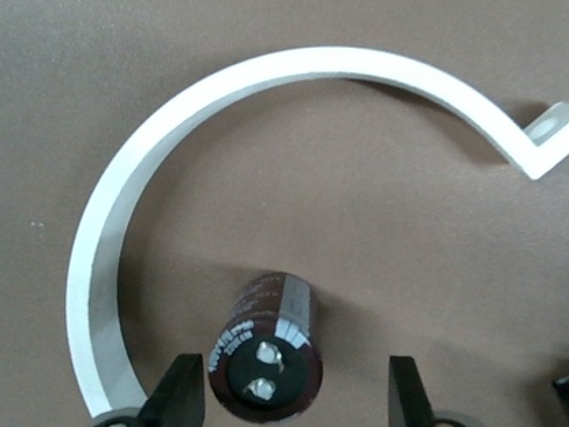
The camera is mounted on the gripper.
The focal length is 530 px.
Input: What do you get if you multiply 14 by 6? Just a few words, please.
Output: 84
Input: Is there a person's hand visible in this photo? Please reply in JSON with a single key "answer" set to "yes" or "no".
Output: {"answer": "no"}
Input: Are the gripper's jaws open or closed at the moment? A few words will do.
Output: Open, with a wide gap
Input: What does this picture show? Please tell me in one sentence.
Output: A large white curved strip with an angled end and a dark brown cylindrical capacitor lie on a plain brownish surface, with black gripper fingers at the bottom edge.
Input: depth from camera for the spot near (x=280, y=71)
Round it.
Output: 15 cm.
